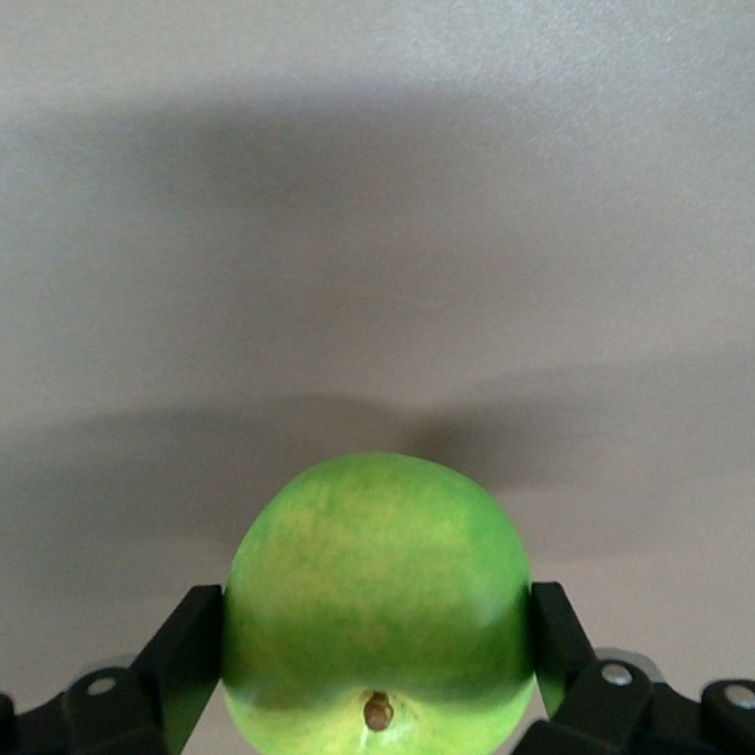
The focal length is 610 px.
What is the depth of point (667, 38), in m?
0.164
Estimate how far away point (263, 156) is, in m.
0.177
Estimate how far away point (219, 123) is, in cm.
17.3
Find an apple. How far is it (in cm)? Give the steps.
Pixel: (376, 590)
Endpoints: (225, 604), (526, 604)
Size in pixels = 526 - 225 = 301 px
Real size ≈ 7.0 cm
Distance from the camera = focal length × real size / size in pixels = 610 × 7.0 / 301 = 14.2 cm
